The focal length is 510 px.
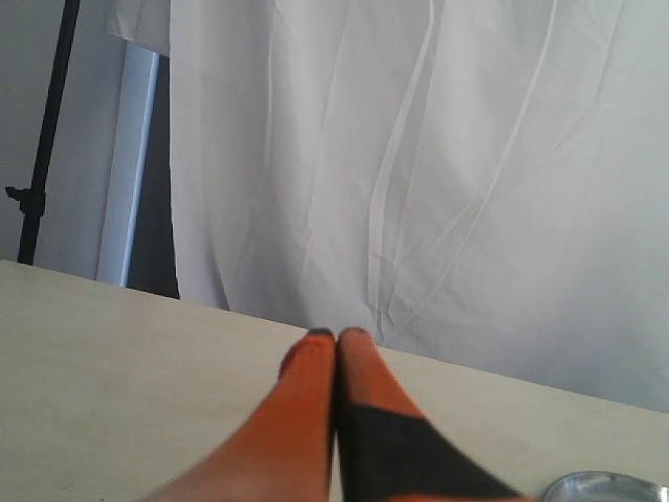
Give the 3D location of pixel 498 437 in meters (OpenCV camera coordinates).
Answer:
(0.173, 0.197, 0.558)

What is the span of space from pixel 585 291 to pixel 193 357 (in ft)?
1.91

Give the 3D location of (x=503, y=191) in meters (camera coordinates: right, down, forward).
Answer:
(0.244, -0.086, 0.746)

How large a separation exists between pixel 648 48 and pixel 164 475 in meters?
0.77

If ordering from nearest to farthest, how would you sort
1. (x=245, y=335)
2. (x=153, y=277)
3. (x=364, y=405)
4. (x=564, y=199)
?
(x=364, y=405)
(x=245, y=335)
(x=564, y=199)
(x=153, y=277)

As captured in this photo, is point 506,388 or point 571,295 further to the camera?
point 571,295

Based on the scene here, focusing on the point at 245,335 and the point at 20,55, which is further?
the point at 20,55

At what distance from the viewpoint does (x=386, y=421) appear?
0.08 metres

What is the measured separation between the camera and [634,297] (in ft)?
2.60

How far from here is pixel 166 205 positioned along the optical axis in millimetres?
785

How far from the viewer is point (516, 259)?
2.539ft

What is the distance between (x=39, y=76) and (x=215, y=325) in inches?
19.12

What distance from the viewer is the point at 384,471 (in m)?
0.07

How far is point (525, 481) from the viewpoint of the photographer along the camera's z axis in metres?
0.50

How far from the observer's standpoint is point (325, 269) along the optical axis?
2.497ft

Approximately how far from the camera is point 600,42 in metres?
0.69

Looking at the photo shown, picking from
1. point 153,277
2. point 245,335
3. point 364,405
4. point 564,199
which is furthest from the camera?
point 153,277

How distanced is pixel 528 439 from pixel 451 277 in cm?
26.7

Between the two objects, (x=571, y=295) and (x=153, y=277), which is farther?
(x=153, y=277)

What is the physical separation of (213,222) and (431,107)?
357mm

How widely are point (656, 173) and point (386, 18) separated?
1.451ft

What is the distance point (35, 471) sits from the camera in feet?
1.24

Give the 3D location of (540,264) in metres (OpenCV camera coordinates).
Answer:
(0.308, 0.019, 0.776)
